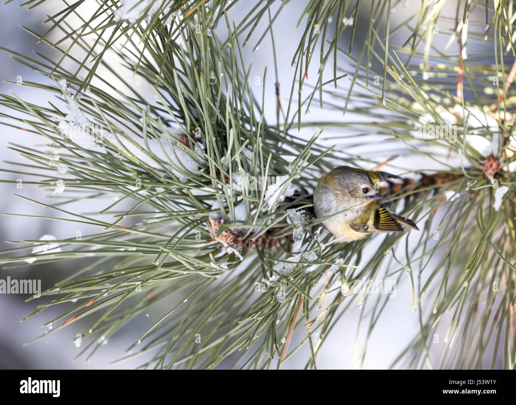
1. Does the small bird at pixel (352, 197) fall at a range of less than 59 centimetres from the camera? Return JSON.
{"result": true}
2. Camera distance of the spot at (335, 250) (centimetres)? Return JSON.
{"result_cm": 27.7}
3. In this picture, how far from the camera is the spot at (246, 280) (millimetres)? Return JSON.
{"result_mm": 296}
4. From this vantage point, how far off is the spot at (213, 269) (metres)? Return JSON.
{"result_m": 0.241}
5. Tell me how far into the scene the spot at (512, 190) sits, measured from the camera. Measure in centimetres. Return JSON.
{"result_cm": 26.8}
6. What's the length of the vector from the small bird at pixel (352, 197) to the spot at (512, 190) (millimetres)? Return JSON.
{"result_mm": 96}
